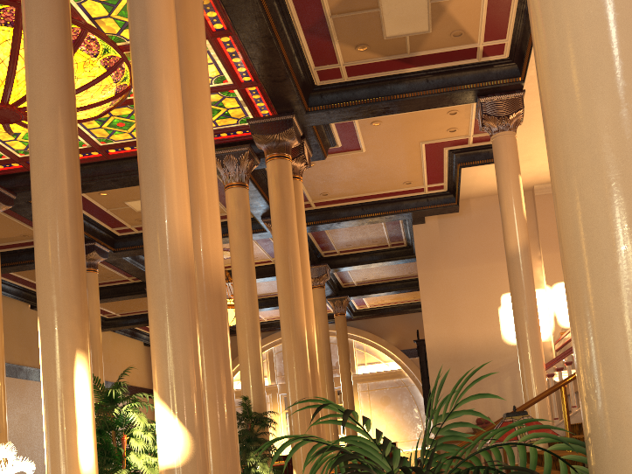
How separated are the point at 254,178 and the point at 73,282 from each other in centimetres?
774

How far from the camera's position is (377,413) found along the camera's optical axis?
2641 cm

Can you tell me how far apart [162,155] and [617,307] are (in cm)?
457

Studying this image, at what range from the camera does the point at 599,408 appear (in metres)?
1.75

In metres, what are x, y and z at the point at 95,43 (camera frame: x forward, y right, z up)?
(9.23, -2.45, 2.10)

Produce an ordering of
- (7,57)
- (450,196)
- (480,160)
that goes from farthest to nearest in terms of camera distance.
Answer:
(450,196) > (480,160) > (7,57)

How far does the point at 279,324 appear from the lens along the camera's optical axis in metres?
27.2

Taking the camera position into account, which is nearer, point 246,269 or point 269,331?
point 246,269

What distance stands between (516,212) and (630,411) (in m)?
9.07

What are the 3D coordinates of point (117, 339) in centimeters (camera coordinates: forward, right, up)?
(2573, -651, -344)

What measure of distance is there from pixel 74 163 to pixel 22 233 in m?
10.5

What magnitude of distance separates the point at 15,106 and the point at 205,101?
358 cm

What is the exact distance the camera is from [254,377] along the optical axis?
11014mm

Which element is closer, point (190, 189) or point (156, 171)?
point (156, 171)

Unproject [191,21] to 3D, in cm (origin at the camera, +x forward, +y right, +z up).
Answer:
(711, -108, 182)

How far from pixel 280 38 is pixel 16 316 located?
44.3 feet

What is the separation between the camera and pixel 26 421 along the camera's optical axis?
19427 mm

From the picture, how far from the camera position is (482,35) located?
32.5ft

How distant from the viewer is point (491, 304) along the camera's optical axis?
51.8 ft

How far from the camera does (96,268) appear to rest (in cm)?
1574

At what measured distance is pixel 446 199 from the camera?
15.6 m

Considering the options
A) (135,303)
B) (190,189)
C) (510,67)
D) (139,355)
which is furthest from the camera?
(139,355)

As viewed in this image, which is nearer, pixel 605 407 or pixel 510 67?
pixel 605 407
